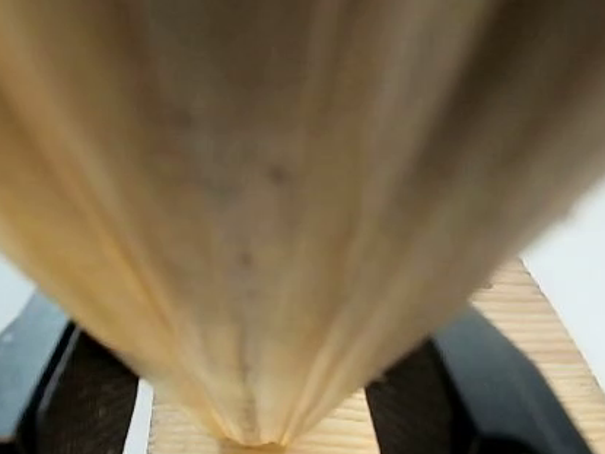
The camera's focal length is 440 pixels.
Camera-to-surface at <37, 171> range? No need to be exact.
52 millimeters
Now find how far the surface at <559, 72> is from the surface at <34, 29>. No need to be exact.
60 millimeters
What distance is there between the surface at <37, 171> and the surface at <477, 24>? No need to be exact.
55 millimeters
Depth to the surface at <538, 123>, please. No need to be exact.
55 millimeters
Give me the direct distance from the surface at <538, 123> to the surface at <168, 158>. No need to be exact.
44 millimeters
Please tell me the depth of the surface at <303, 212> as seen from the camera. No need to be exact.
54 millimeters
Is the surface at <34, 29> nearer than 30 millimeters to the camera or not? Yes or no?
no
Could you estimate how far the surface at <559, 72> is from the camera? No need to be exact.
53 millimeters
